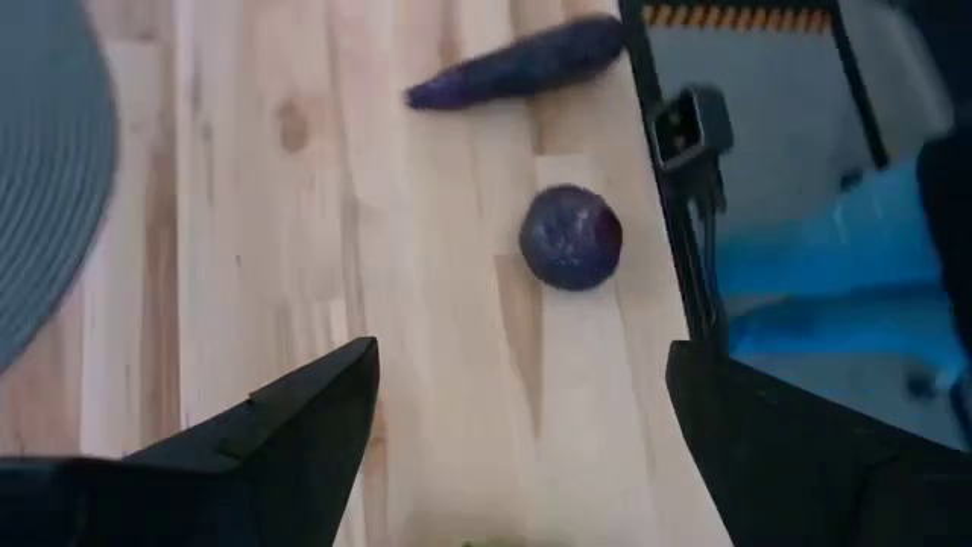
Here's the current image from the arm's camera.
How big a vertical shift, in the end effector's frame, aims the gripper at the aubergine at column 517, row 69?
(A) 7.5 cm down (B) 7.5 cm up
B
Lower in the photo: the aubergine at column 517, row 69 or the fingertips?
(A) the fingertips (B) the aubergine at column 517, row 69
A
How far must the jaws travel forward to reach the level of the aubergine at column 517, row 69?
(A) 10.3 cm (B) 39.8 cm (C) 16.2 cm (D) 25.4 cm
D
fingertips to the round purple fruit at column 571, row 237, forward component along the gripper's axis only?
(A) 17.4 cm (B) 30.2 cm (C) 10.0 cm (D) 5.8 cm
A
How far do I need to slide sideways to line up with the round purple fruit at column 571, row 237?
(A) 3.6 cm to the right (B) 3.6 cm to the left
A
